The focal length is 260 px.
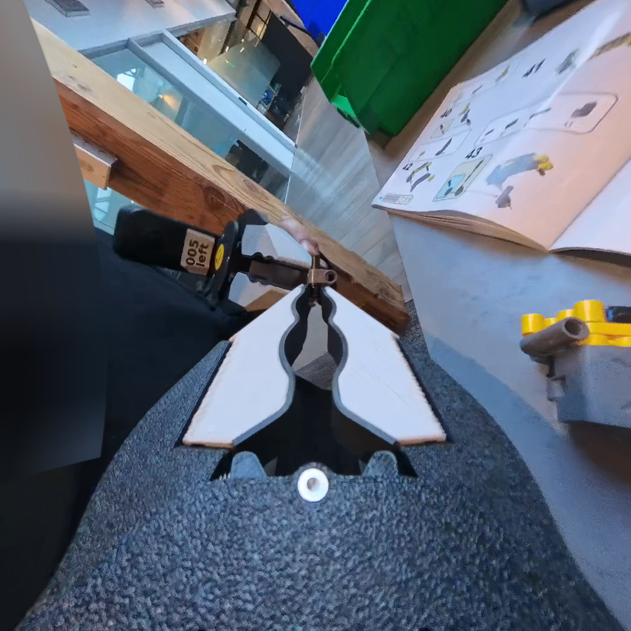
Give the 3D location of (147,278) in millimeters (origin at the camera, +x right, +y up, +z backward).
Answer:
(-173, 38, -272)

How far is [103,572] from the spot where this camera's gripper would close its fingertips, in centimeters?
12.8

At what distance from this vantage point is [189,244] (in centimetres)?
24.6

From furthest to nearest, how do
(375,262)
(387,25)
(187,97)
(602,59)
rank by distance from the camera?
(187,97), (375,262), (387,25), (602,59)

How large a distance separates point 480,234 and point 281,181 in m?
4.680

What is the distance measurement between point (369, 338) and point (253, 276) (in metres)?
0.137

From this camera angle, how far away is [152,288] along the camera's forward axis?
0.867 ft

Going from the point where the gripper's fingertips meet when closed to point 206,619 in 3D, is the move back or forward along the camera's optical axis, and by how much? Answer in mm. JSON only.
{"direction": "back", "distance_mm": 116}

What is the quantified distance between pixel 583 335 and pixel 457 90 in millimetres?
272

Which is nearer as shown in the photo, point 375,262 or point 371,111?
point 371,111

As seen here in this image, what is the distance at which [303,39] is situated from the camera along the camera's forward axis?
356.9 centimetres

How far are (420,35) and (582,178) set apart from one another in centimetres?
23.9

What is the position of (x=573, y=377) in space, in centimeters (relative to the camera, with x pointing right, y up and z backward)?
(8.5, -2.0, -8.8)

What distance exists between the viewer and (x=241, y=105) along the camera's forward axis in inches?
161.82

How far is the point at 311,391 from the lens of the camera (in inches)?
12.63

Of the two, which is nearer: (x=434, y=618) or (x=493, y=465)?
(x=434, y=618)

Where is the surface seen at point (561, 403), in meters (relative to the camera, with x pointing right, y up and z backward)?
(0.084, -0.030, -0.090)

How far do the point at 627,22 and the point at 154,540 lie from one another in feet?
0.840

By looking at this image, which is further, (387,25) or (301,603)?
(387,25)

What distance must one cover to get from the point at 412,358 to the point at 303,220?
35.50 inches

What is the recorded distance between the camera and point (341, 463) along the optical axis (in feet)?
0.743

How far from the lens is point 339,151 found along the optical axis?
2753mm

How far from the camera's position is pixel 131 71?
3.139 metres

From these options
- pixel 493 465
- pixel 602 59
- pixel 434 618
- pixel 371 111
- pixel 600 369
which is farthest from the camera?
pixel 371 111

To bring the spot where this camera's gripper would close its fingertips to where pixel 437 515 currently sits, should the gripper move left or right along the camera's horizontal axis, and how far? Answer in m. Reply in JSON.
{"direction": "right", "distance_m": 0.022}

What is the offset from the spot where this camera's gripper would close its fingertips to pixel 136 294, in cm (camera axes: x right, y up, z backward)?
(-16.5, 0.5, -9.3)

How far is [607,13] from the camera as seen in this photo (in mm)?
132
